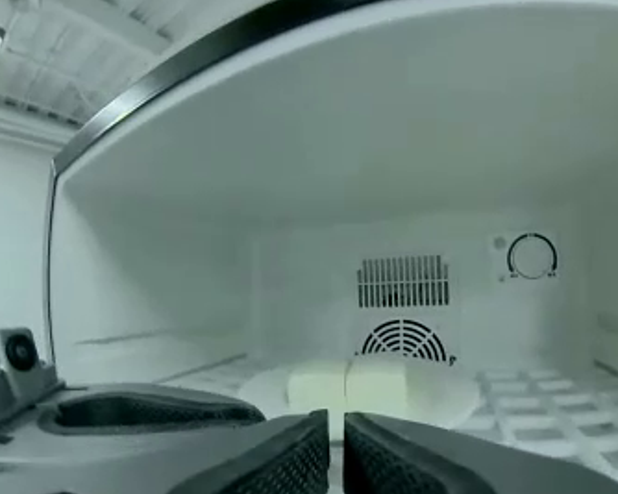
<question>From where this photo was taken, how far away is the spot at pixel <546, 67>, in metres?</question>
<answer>It's roughly 0.085 metres from the lens.</answer>
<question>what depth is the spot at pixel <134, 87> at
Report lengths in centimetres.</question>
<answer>I'd say 14.2 centimetres.</answer>
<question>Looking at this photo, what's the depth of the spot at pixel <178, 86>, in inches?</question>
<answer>Approximately 5.0 inches.</answer>
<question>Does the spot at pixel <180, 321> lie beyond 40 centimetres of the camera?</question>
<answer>no</answer>
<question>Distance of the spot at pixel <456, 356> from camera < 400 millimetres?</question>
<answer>yes</answer>
